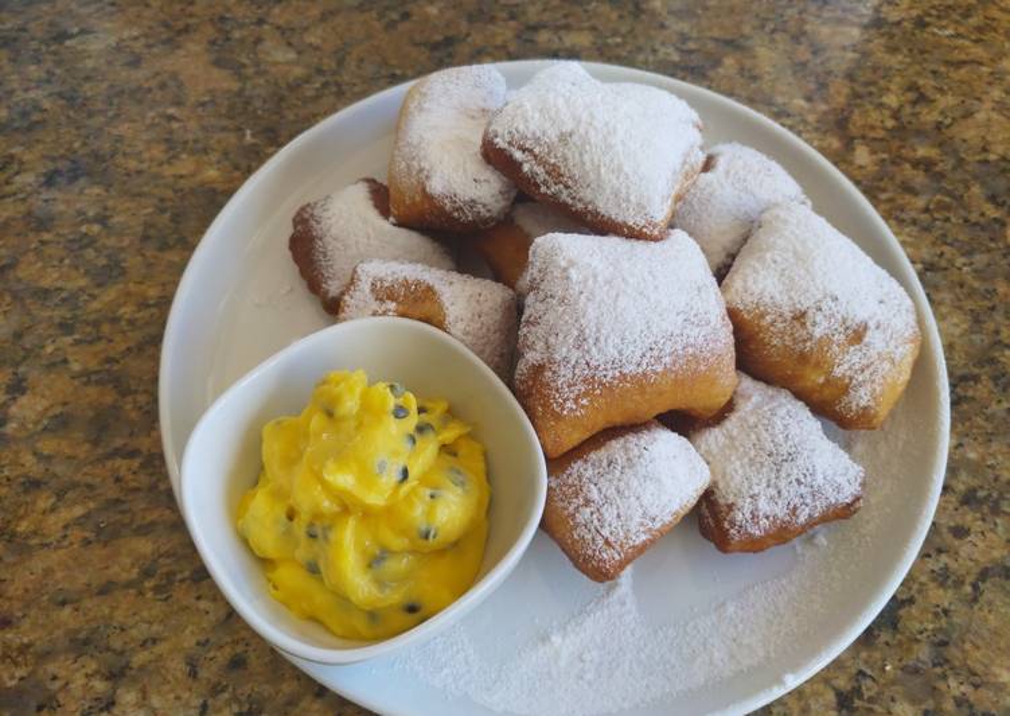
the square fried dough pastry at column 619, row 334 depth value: 16.9 inches.
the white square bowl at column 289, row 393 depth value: 16.7 inches.
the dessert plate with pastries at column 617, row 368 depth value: 16.9 inches.
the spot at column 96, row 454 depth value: 18.8 inches.
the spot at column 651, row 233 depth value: 18.0 inches.
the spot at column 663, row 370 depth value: 16.9 inches.
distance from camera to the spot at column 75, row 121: 22.9 inches.
